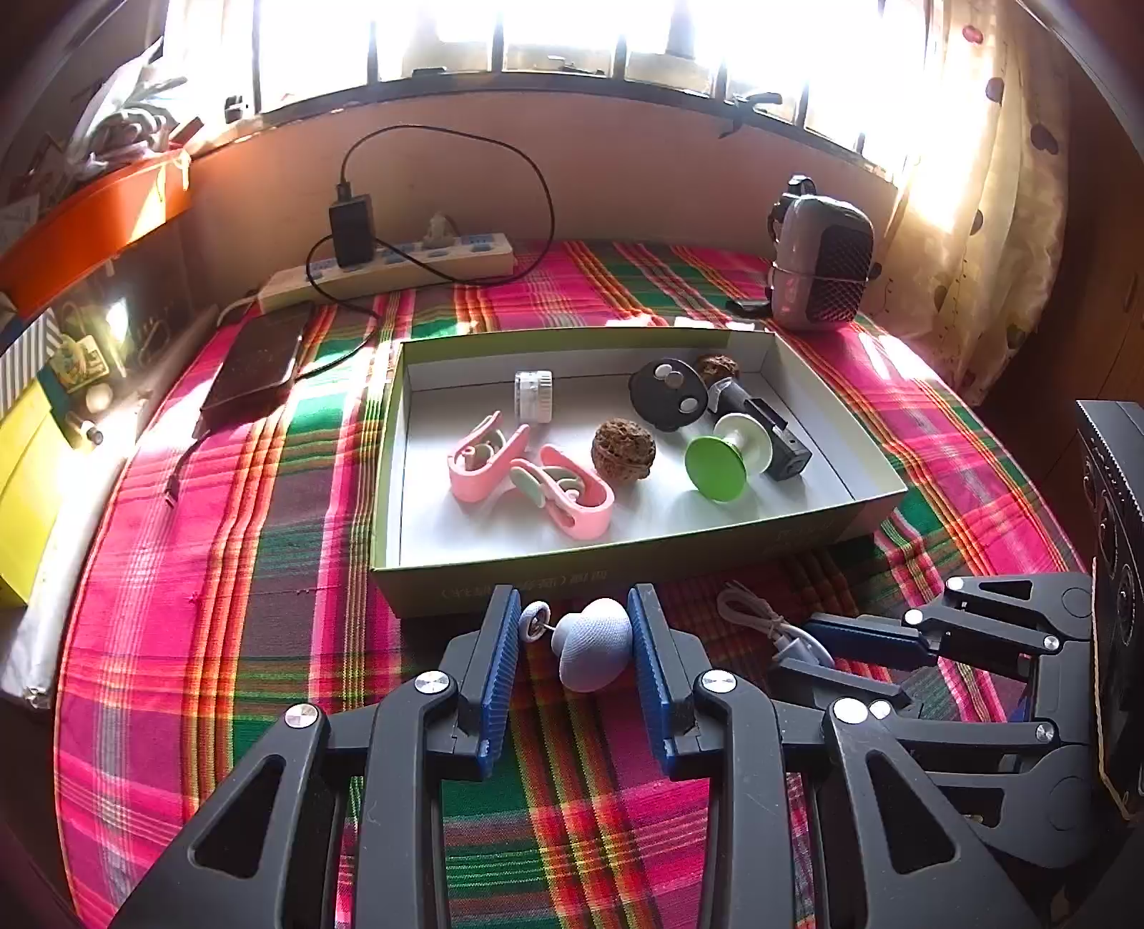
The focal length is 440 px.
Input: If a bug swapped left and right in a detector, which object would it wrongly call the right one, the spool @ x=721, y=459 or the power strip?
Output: the power strip
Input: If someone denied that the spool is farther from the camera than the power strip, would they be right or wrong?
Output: right
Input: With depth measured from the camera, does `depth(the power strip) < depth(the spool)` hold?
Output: no
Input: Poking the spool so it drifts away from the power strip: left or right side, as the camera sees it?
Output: left
